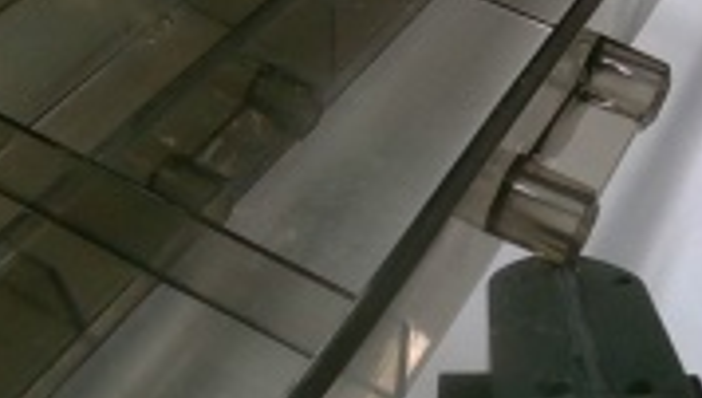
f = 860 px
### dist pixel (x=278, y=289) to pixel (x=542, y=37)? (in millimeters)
Approximately 88 millimeters.

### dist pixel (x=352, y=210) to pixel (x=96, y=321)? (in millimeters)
Approximately 48 millimeters.

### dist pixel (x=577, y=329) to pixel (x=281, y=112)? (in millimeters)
Approximately 102 millimeters.

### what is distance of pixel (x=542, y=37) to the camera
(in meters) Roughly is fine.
Approximately 0.19 meters.

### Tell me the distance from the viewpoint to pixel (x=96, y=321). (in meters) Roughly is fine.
Approximately 0.15 meters.

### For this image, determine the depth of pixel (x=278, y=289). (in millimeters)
Approximately 151 millimeters.

